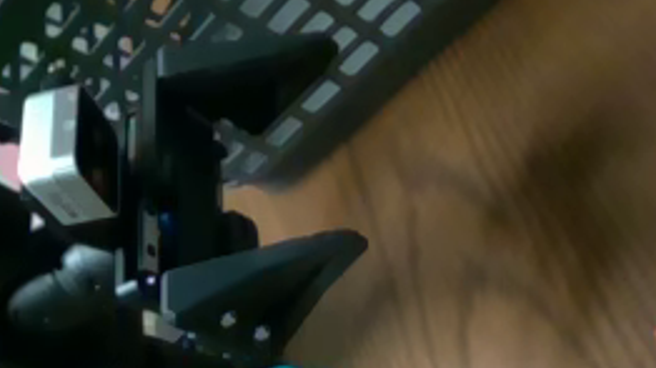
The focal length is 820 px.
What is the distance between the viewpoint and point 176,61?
1.210ft

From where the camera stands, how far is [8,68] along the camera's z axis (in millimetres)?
439

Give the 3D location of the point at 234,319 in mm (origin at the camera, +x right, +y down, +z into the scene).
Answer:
(-38, 54, 318)

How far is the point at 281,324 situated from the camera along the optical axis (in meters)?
0.332

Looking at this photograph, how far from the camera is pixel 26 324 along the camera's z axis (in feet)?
1.287

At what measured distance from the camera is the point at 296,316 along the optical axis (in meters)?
0.331

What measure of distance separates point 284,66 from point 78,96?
0.095m

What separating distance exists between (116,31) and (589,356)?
0.303m

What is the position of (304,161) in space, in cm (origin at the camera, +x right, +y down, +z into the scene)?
(-1.9, -1.6, 59.8)

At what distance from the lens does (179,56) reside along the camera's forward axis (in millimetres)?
370

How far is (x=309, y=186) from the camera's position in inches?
23.97

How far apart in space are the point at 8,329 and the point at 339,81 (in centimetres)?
26.6

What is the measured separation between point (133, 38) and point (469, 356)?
0.853ft

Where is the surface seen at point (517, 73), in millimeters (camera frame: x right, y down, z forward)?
(111, -65, 515)

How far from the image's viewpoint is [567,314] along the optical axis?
42.9 cm

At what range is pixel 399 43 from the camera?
0.539m

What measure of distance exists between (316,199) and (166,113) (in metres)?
0.245

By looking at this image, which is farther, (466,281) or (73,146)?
(466,281)

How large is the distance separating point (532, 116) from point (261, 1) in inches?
6.70
